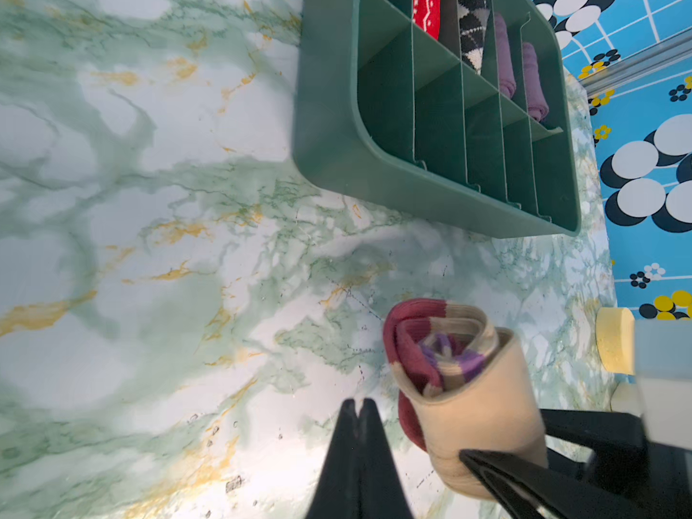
Question: How far is point [98, 137] to point [576, 191] in inches?
Answer: 16.1

Question: How far is point [339, 340] from where the picture was taken in inches?
Answer: 9.5

Question: please estimate depth for point [110, 348]
[inches]
Answer: 6.4

Question: Checking: how far is point [499, 374] from my camera right now in inches?
Answer: 6.3

Question: Which is nearest the camera out of point [98, 137] and point [644, 117]?
Answer: point [98, 137]

Question: How far does point [639, 21] lie from the point of view of this shot in inches?
Answer: 22.2

